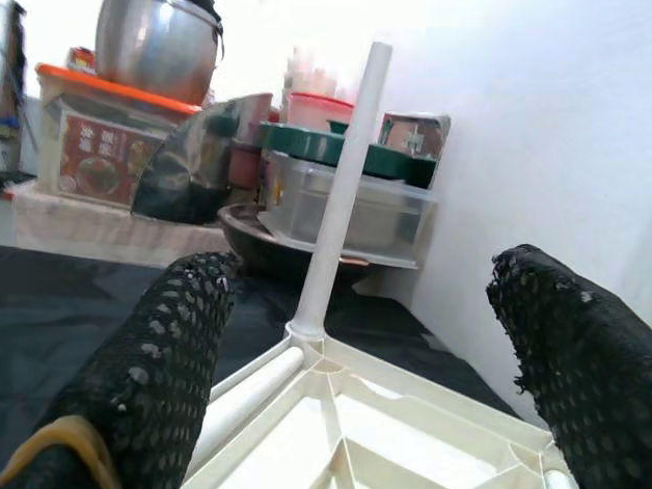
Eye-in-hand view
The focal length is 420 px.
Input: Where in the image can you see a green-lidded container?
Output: (297, 192)
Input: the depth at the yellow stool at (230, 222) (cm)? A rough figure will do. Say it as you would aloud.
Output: no yellow stool visible
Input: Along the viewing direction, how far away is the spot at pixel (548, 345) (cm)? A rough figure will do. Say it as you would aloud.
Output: eight centimetres
